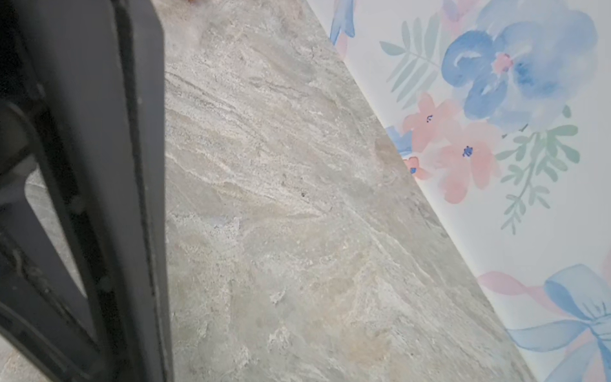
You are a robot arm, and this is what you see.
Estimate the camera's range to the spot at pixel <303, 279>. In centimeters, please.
About 46.0 centimeters.

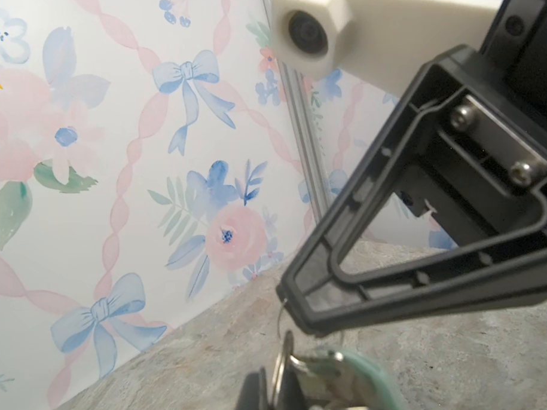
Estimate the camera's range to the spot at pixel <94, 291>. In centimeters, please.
About 63.0 centimeters.

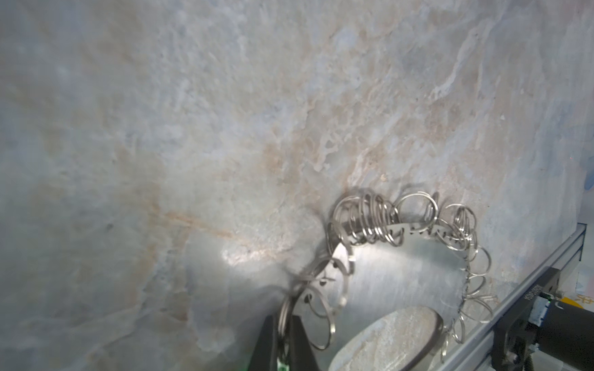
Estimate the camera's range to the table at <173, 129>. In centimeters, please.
About 7.0 centimeters.

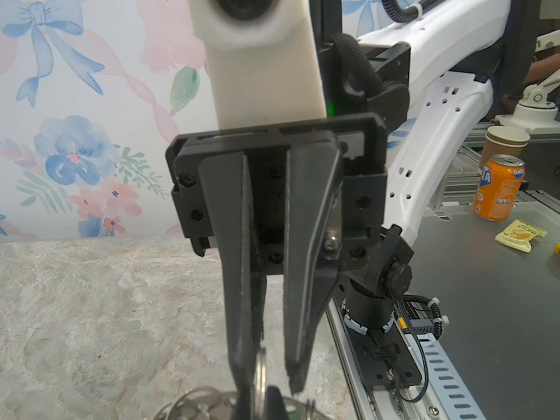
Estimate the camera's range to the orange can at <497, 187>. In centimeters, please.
About 65.3 centimeters.

